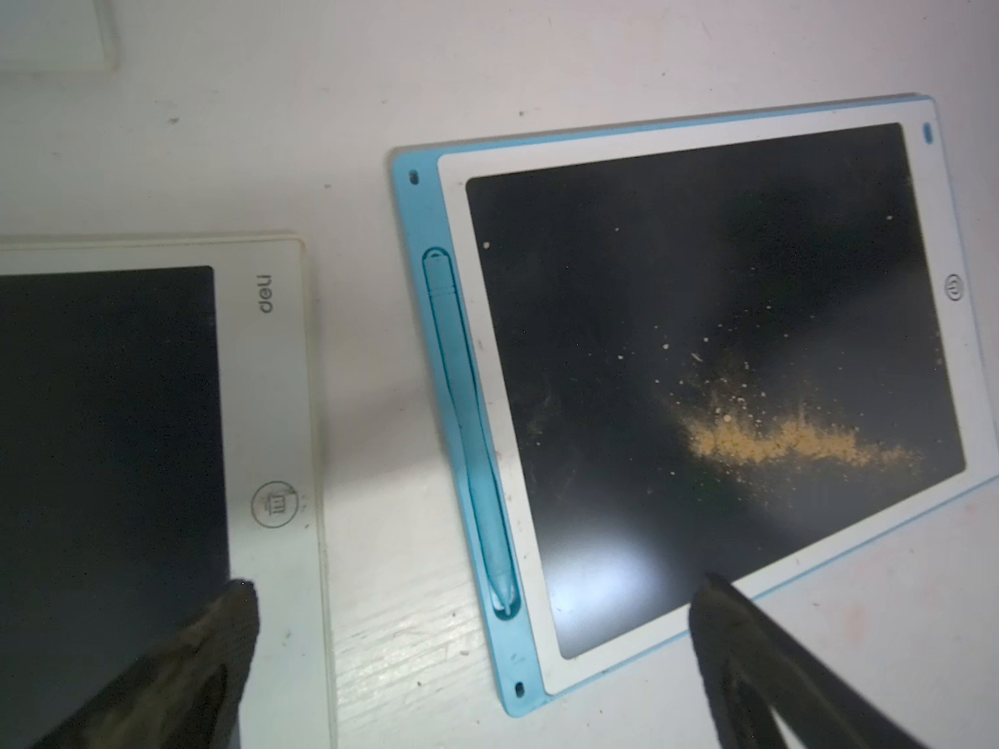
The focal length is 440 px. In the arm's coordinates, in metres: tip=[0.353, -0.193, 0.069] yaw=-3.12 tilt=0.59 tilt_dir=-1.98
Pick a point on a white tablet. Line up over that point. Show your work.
White tablet: pixel (715, 359)
Spot straight below the gripper: (430, 514)
Gap right in the image ≈ 0.122 m
Gap up in the image ≈ 0.050 m
Image right, in the arm's axes = (cos(yaw), sin(yaw)) = (cos(-3.12), sin(-3.12)) = (-1.000, -0.022)
Image up, in the arm's axes = (-sin(yaw), cos(yaw)) = (0.022, -1.000)
Move = gap right × image right + gap up × image up = 0.122 × (-1.000, -0.022) + 0.050 × (0.022, -1.000) = (-0.121, -0.053) m
Goal = tip + move = (0.353, -0.193) + (-0.121, -0.053) = (0.232, -0.246) m
Length of the move = √((-0.121)² + (-0.053)²) = 0.132 m
Lined up before the move (within 0.02 m)? 0.132 ≥ 0.02, so no
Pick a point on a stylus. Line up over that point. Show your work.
Stylus: pixel (438, 265)
Spot straight below the gripper: (430, 514)
Gap right in the image ≈ 0.003 m
Gap up in the image ≈ 0.081 m
Image right, in the arm's axes = (cos(yaw), sin(yaw)) = (cos(-3.12), sin(-3.12)) = (-1.000, -0.022)
Image up, in the arm's axes = (-sin(yaw), cos(yaw)) = (0.022, -1.000)
Move = gap right × image right + gap up × image up = 0.003 × (-1.000, -0.022) + 0.081 × (0.022, -1.000) = (-0.001, -0.081) m
Goal = tip + move = (0.353, -0.193) + (-0.001, -0.081) = (0.352, -0.274) m
Length of the move = √((-0.001)² + (-0.081)²) = 0.081 m
Lined up before the move (within 0.02 m)? 0.081 ≥ 0.02, so no
